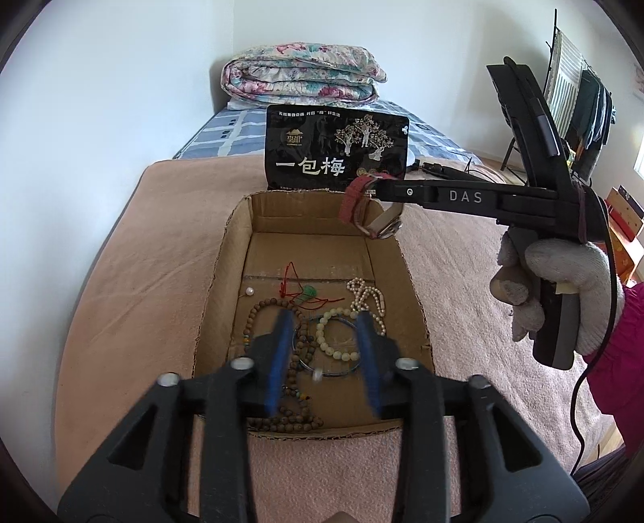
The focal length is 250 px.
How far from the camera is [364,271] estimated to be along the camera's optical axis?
0.295 meters

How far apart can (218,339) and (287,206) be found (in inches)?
7.29

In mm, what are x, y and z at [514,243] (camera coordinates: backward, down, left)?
(-127, -7, -125)

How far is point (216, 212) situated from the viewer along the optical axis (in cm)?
36.3

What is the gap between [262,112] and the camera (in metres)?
0.887

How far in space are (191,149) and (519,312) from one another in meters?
0.771

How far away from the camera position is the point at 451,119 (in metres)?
1.540

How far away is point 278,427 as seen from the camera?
15.2cm

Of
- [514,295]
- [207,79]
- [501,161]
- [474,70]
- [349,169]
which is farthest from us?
[501,161]

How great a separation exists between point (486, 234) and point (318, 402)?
0.396 metres

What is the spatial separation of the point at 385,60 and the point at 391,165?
1411mm

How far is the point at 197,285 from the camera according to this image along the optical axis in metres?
0.263

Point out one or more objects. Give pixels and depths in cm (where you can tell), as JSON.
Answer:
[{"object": "pink blanket", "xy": [120, 322], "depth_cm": 21.0}, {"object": "watch", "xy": [362, 209]}]

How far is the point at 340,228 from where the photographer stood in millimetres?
333

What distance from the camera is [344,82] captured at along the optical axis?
0.928 metres

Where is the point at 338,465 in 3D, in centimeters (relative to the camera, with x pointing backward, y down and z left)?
(-14.9, 17.5, -1.3)

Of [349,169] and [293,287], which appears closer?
[293,287]

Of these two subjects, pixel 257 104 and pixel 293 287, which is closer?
pixel 293 287
